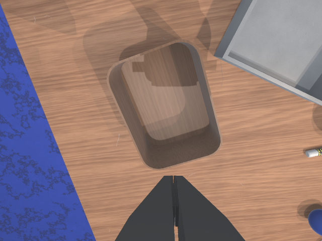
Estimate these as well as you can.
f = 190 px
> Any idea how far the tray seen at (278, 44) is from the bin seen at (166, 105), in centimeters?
Around 15.8 cm.
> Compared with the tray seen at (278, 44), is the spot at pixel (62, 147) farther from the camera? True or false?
True.
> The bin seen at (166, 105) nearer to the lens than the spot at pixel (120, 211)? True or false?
True.
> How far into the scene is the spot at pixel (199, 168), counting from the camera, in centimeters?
Around 30.4 cm.
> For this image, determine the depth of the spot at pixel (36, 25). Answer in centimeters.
Around 22.8 cm.
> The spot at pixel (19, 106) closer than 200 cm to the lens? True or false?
True.
